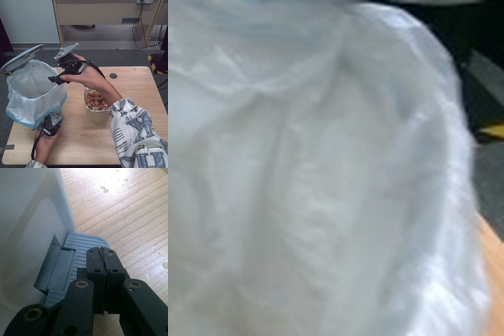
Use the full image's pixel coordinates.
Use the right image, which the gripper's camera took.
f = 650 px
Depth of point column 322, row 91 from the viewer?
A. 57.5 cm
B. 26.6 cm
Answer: B
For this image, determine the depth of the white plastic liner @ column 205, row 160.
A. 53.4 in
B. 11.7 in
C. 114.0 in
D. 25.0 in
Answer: B
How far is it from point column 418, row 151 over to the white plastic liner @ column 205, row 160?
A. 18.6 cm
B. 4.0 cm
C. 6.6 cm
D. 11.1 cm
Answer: D
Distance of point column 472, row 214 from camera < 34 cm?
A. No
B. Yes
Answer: B
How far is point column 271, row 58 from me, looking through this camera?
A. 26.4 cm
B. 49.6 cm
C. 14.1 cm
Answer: A
